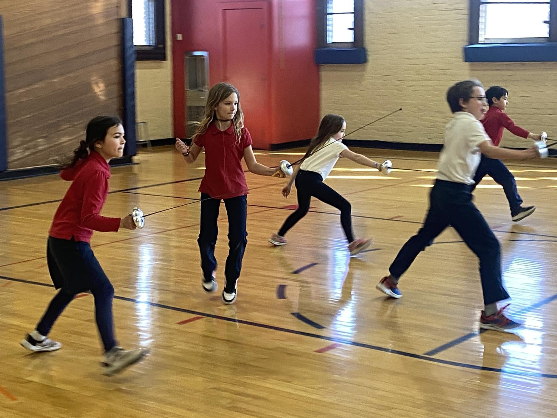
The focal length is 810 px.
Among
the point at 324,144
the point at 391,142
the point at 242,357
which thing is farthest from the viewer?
the point at 391,142

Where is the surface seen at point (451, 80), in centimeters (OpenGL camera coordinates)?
(247, 183, -1162)

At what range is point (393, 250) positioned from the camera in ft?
18.4

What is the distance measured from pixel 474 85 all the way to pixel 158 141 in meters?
9.29

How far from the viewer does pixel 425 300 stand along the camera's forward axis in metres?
4.37

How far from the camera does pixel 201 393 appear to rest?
307 centimetres

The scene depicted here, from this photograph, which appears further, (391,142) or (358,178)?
(391,142)

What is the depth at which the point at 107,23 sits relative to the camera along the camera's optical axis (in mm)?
10136

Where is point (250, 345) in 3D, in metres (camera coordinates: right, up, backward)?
(-0.13, -0.61, -3.64)

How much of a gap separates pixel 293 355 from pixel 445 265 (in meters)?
1.95

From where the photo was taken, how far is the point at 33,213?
7062 mm

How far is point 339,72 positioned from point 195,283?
830 centimetres

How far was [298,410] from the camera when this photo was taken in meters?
2.90

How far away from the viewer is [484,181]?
8996 millimetres

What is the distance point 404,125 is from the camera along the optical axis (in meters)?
12.2

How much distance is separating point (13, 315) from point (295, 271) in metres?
1.71

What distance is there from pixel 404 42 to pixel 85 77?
4708 mm

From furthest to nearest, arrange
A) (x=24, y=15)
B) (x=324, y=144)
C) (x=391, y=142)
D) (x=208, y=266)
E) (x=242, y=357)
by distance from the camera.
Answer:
(x=391, y=142) > (x=24, y=15) > (x=324, y=144) > (x=208, y=266) > (x=242, y=357)

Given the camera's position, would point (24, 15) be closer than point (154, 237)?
No

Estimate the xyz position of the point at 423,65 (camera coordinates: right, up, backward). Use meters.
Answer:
(2.10, 2.09, -11.82)

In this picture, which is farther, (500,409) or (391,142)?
(391,142)

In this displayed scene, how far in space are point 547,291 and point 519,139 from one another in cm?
705

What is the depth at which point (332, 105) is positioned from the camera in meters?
12.7
